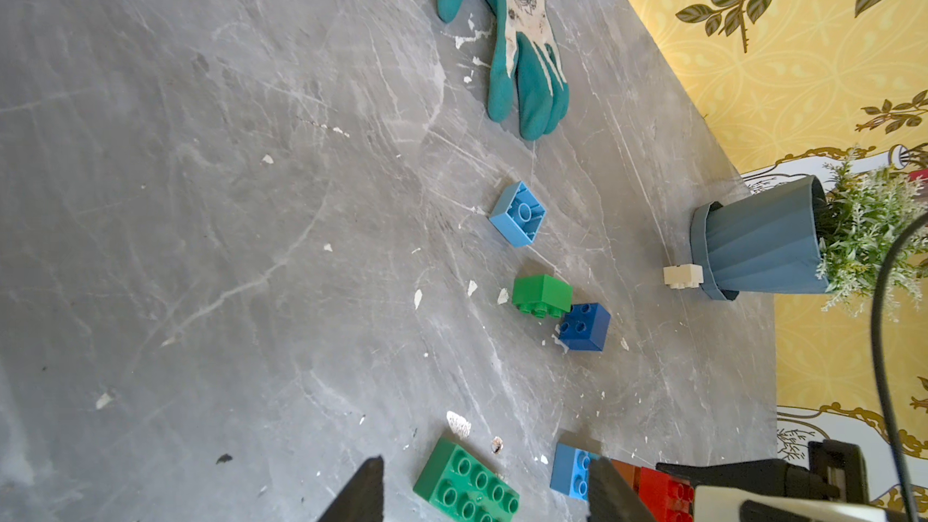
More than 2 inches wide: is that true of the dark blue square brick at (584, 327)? No
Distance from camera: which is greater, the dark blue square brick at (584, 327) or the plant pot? The plant pot
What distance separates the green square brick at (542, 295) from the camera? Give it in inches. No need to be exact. Approximately 10 inches
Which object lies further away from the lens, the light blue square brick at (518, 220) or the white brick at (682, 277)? The white brick
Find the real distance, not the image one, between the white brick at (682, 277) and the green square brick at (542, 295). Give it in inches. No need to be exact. Approximately 10 inches
